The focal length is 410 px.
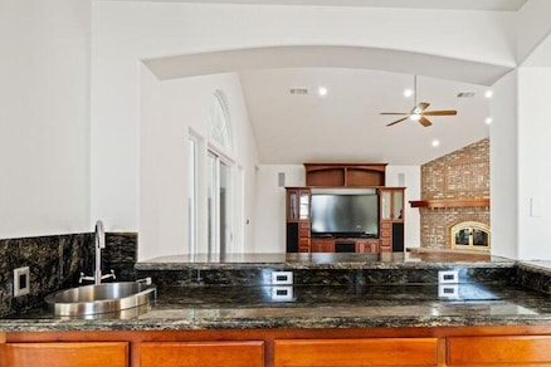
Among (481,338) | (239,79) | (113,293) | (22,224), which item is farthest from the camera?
(239,79)

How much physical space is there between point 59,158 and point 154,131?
2.10 ft

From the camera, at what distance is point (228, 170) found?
6.05 metres

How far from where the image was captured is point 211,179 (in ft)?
16.4

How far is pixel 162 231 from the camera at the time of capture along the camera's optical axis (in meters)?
2.84

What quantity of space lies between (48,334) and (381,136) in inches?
307

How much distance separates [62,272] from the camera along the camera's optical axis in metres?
2.14

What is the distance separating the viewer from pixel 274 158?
31.3 ft

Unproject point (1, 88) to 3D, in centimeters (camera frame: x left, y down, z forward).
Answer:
(109, -37, 181)

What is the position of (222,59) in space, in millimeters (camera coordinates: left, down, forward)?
(313, -746, 2595)

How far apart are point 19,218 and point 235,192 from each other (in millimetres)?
4697

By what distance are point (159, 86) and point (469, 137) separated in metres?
7.63

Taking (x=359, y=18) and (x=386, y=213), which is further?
(x=386, y=213)

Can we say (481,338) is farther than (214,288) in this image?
No

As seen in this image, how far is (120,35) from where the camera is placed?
2.50 metres

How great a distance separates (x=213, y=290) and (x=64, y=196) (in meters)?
0.89

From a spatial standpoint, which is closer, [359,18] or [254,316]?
[254,316]

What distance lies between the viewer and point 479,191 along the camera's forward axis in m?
8.68

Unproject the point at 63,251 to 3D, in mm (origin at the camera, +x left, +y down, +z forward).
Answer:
(1052, 352, 2160)

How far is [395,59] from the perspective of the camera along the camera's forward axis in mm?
2513

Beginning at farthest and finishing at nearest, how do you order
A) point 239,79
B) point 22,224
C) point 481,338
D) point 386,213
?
point 386,213 > point 239,79 > point 22,224 > point 481,338

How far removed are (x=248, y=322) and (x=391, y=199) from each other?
821 cm

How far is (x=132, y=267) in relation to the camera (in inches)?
93.7
